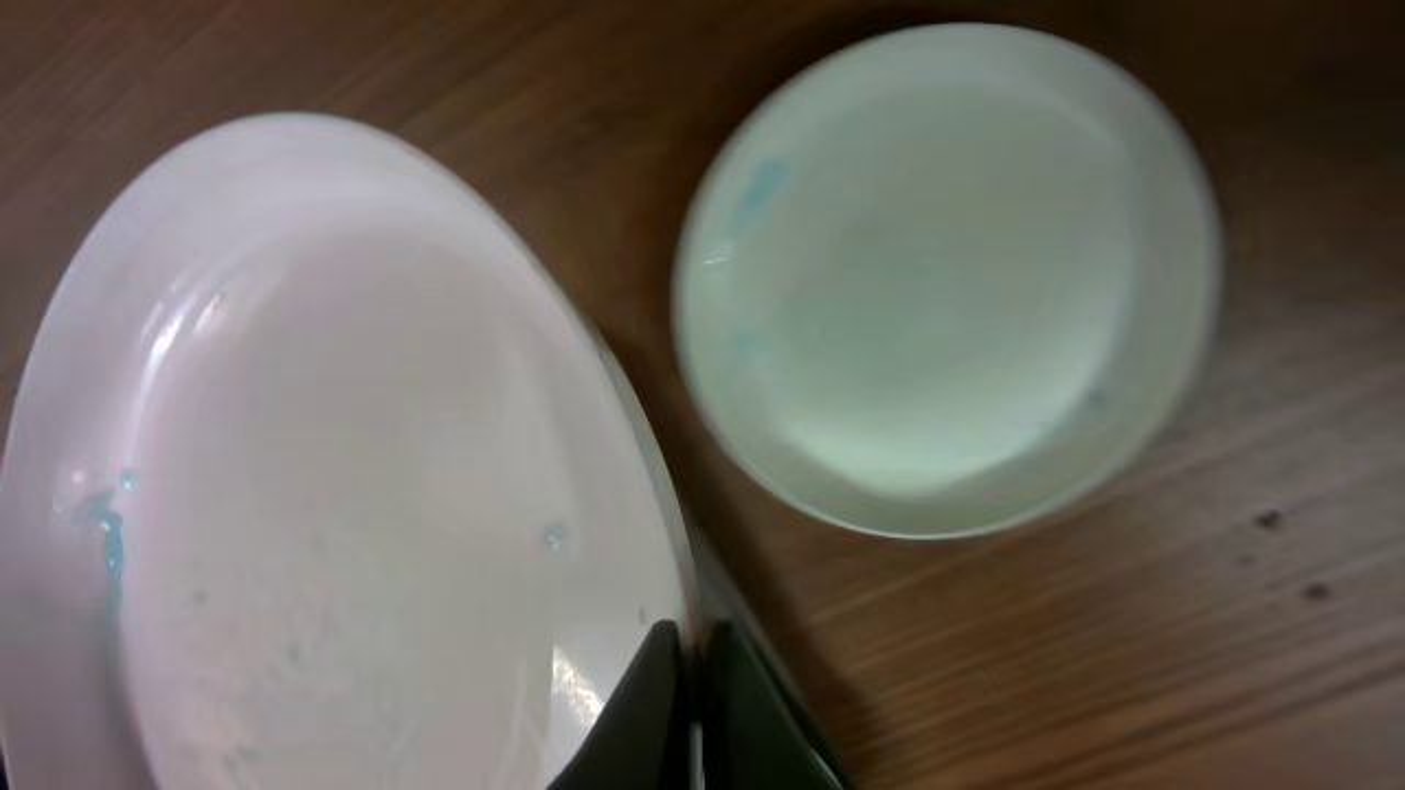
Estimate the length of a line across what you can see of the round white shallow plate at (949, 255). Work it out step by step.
True size: about 20.1 cm
Edges: (677, 280), (1215, 280)
Apparent size = 1215 - 677 = 538 px
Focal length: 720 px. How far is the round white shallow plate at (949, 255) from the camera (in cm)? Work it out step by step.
Distance = focal length * true size / apparent size = 720 * 20.1 / 538 = 26.9 cm
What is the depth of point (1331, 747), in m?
0.31
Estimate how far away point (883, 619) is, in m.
0.32
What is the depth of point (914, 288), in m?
0.27
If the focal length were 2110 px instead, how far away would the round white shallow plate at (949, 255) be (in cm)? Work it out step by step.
Distance = focal length * true size / apparent size = 2110 * 20.1 / 538 = 78.8 cm
